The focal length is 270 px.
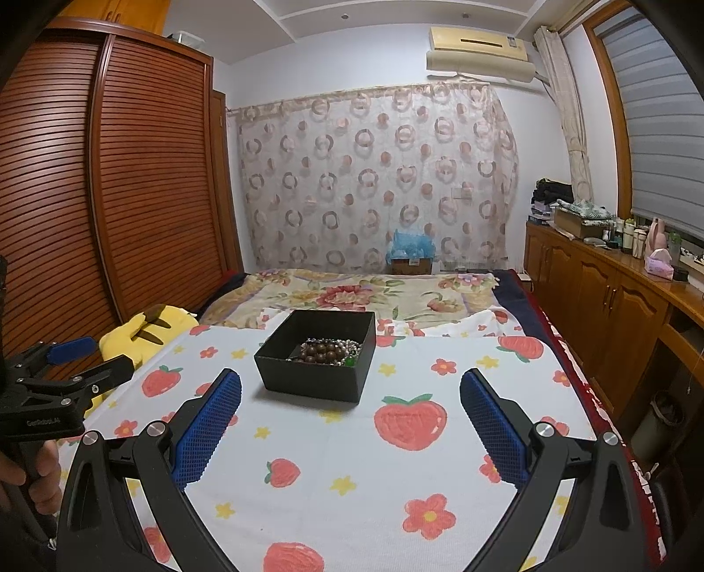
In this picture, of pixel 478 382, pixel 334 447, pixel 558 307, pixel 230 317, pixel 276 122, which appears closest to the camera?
pixel 478 382

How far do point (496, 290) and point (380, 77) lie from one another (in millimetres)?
1837

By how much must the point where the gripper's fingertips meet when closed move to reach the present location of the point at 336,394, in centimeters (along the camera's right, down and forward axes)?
(-1.8, 7.7, 17.4)

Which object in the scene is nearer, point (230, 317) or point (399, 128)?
point (230, 317)

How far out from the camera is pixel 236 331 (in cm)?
49.1

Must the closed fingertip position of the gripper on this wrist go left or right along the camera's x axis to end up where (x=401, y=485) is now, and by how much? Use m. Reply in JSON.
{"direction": "right", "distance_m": 0.044}

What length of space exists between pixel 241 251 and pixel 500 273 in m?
2.12

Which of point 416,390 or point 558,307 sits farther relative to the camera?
point 558,307

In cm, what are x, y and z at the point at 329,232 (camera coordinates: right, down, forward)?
(-17.6, -52.9, 221.0)

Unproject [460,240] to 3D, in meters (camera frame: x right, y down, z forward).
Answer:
(0.874, -0.449, 2.012)

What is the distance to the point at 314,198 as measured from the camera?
2.12m

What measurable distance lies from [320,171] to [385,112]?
0.72 meters

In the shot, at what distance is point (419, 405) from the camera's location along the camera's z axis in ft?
0.94

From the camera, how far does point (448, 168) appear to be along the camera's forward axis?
183.0 cm

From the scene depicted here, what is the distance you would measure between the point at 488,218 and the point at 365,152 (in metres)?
1.10

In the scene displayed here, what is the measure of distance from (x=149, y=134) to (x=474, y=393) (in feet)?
4.25

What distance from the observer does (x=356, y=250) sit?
223.4 centimetres

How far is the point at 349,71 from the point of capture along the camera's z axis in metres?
1.65

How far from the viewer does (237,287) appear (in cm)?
133.1

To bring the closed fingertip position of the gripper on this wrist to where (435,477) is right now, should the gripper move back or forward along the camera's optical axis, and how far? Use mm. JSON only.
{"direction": "forward", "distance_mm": 70}

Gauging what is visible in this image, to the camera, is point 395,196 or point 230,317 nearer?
point 230,317

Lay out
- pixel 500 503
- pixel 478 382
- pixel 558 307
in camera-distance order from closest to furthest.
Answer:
pixel 478 382 → pixel 500 503 → pixel 558 307

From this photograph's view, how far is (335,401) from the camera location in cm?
31.0

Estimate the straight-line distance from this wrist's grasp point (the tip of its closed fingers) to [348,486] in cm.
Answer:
15.4

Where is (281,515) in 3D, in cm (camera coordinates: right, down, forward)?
(-6.1, 19.1, 17.3)

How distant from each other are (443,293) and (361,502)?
1.16m

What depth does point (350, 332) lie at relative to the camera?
0.40 m
